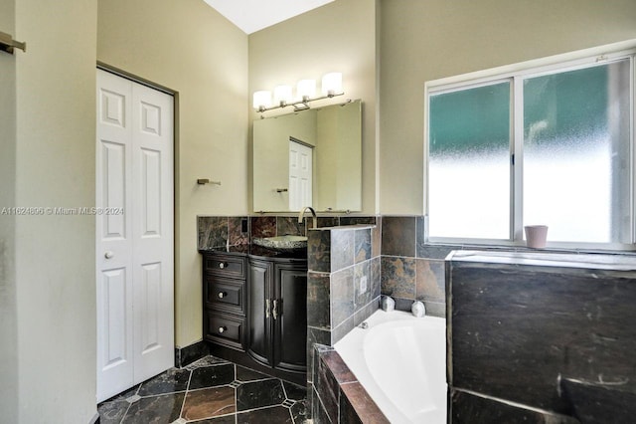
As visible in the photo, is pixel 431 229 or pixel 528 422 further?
pixel 431 229

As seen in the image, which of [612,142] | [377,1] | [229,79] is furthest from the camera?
[229,79]

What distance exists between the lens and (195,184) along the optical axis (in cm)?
241

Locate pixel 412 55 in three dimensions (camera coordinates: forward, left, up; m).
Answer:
(2.29, -0.74, 1.22)

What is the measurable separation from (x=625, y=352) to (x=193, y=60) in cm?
286

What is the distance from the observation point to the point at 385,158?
7.79 ft

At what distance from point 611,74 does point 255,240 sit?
2.75 m

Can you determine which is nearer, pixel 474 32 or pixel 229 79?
pixel 474 32

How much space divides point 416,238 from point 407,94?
1127 mm

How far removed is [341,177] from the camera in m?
2.48

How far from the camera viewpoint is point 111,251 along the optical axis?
6.30 ft

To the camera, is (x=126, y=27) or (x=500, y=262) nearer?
(x=500, y=262)

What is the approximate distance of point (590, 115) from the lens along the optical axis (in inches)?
73.9

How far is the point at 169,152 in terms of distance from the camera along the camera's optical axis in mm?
2279

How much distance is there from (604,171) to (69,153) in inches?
119

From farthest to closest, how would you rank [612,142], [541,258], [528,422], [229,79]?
[229,79] > [612,142] > [541,258] > [528,422]

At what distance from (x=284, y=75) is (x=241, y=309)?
2110 millimetres

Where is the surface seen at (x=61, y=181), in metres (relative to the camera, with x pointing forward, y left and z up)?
(1.37, 1.19, 0.14)

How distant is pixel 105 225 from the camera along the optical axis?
1893 mm

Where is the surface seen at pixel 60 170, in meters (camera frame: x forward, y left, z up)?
(1.36, 1.20, 0.19)

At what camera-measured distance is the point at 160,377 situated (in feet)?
7.02

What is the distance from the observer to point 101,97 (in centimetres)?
188

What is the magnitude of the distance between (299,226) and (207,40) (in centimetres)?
180
